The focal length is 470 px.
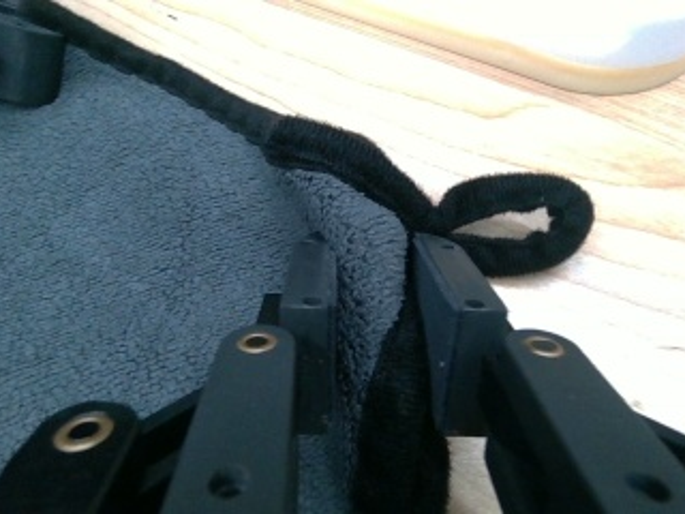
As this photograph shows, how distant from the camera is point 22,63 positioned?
0.127 metres

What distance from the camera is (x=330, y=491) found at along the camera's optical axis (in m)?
0.081

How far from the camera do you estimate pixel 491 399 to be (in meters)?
0.068

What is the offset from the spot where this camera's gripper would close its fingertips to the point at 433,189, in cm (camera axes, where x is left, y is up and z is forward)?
(-1.8, 2.5, 1.7)

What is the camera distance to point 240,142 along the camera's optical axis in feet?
0.424

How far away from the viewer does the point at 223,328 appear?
0.318 ft

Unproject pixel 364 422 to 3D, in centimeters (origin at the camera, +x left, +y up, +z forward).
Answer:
(-0.4, -2.9, 8.0)

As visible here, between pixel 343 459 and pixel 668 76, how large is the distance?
0.142 metres

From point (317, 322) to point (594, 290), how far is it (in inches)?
2.94

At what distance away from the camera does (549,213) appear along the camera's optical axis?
103 millimetres

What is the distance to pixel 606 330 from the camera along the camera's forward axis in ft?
0.349

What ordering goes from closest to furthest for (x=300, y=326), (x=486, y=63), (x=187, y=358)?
(x=300, y=326) → (x=187, y=358) → (x=486, y=63)

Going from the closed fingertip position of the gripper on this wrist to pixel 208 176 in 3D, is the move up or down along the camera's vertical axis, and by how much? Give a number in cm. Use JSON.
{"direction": "up", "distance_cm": 2.7}

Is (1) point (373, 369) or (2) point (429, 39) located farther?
(2) point (429, 39)

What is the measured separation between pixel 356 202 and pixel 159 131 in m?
0.069

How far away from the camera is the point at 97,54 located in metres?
0.152

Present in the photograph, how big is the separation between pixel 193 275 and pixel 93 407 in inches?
1.86

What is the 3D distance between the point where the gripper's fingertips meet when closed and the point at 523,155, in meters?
0.060

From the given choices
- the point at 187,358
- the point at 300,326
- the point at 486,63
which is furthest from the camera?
the point at 486,63

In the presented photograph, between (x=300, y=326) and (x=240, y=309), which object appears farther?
(x=240, y=309)

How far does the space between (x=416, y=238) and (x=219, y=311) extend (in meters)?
0.045

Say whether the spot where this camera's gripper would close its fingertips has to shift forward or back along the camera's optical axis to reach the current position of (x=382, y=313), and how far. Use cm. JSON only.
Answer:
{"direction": "back", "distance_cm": 2.4}

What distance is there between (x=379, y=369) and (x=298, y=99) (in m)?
0.101

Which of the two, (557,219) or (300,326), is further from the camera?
(557,219)

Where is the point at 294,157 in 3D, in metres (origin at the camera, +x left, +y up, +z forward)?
(0.012, 0.024, 0.113)

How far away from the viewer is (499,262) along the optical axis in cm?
9.9

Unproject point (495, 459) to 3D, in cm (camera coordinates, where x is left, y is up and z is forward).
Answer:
(-2.2, -2.9, 6.7)
